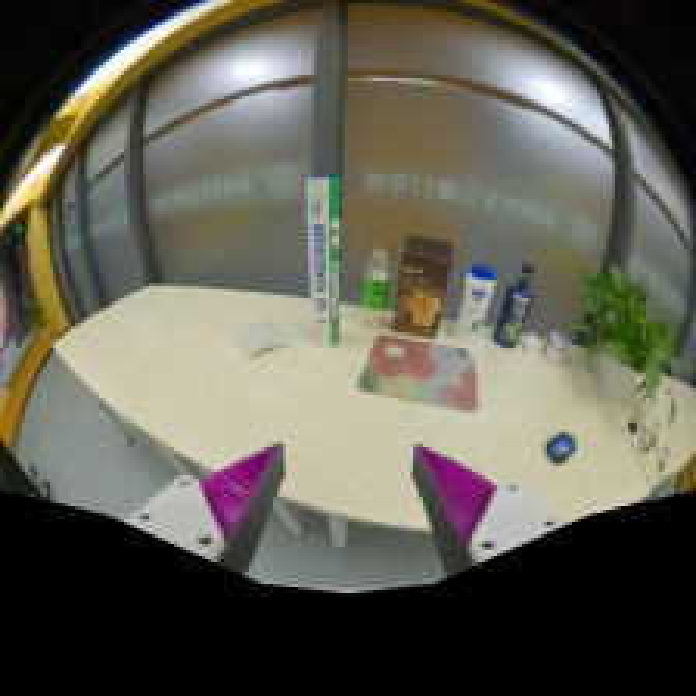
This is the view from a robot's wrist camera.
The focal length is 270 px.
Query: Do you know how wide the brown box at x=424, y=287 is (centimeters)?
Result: 11.9 centimeters
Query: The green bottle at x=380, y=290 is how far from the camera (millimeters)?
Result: 646 millimeters
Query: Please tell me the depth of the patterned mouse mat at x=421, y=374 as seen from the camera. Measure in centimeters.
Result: 58.0 centimeters
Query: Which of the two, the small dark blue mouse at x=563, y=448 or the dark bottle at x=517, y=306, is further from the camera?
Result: the dark bottle
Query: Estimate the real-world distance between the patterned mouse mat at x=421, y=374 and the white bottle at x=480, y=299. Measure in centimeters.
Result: 24.1 centimeters
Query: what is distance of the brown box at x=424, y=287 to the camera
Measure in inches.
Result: 24.1 inches
